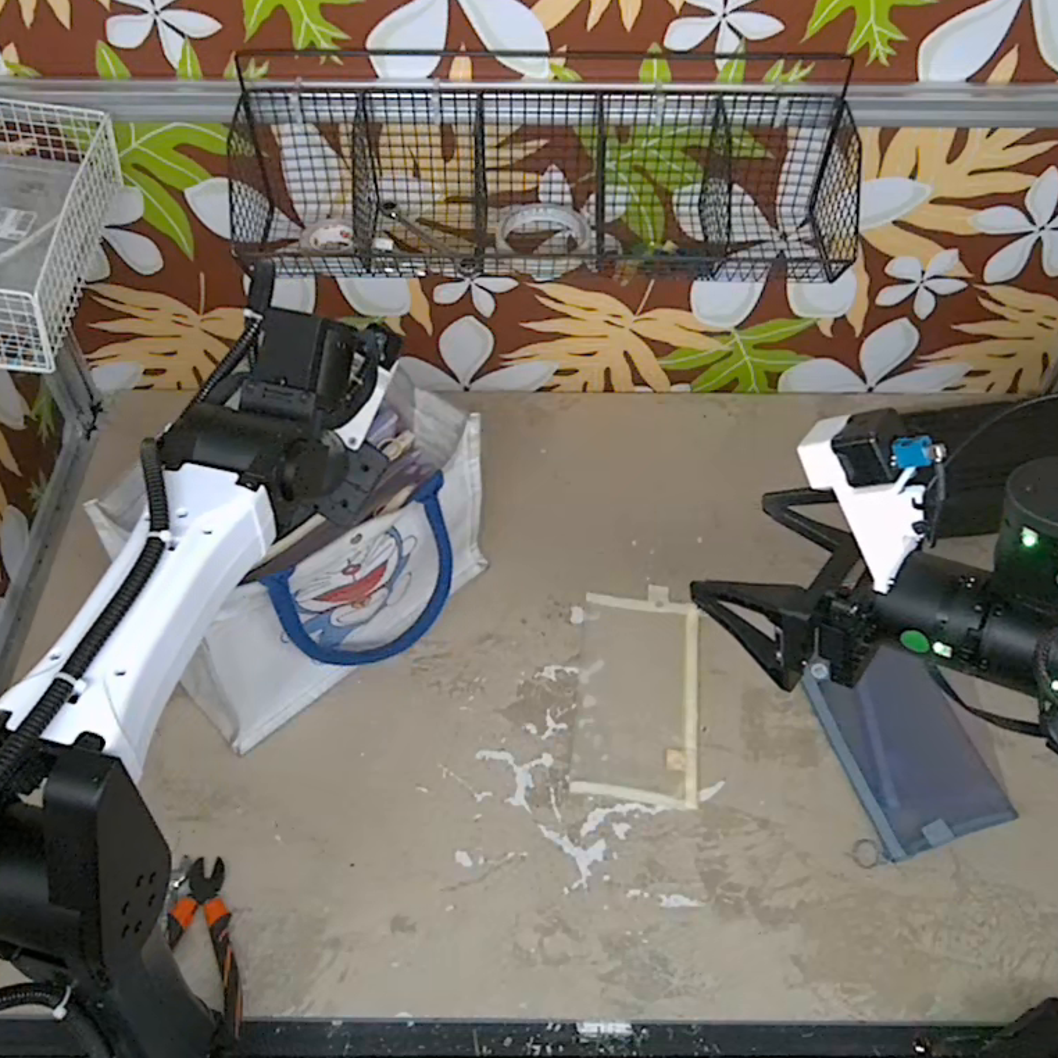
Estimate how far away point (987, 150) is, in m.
1.015
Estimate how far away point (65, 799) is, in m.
0.439
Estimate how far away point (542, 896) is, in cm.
86.7
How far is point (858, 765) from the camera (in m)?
0.933
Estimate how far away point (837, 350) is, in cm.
122.2
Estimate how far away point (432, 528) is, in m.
0.903
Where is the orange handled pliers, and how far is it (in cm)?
(203, 880), 87.2 cm
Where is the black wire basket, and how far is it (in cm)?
(367, 163), 98.6 cm
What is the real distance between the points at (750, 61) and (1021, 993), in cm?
83.5
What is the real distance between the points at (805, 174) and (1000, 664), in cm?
62.2
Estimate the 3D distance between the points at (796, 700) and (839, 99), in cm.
56.4
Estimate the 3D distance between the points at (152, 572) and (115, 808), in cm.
12.3
